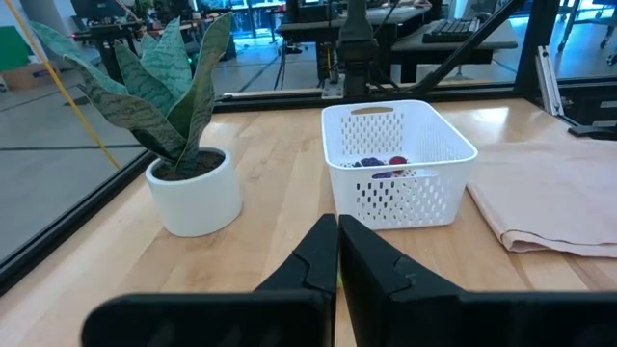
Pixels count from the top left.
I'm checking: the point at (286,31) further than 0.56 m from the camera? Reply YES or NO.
YES
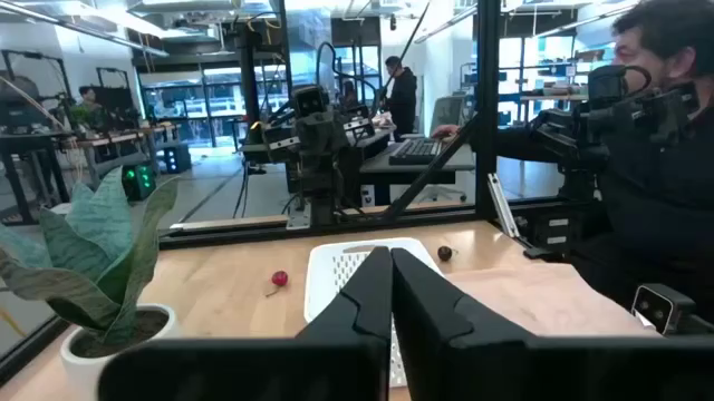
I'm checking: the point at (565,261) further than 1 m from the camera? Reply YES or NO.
NO
